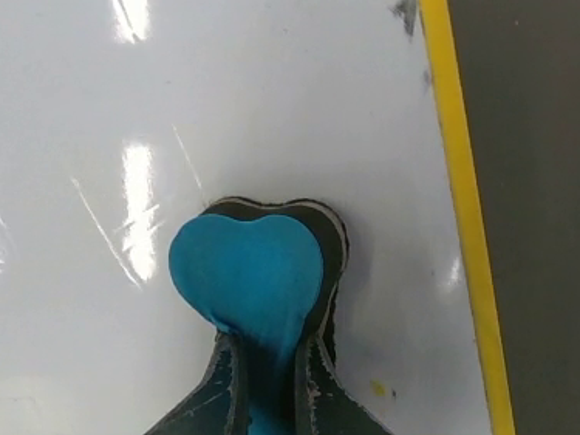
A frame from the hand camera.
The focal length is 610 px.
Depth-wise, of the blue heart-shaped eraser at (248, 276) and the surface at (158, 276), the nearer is the blue heart-shaped eraser at (248, 276).
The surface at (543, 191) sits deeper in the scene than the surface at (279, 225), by 9.6 centimetres.
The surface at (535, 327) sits 21.3 centimetres from the camera.
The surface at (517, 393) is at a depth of 20.8 centimetres.
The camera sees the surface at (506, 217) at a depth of 22.8 centimetres.
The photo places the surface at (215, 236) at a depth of 13.3 centimetres.
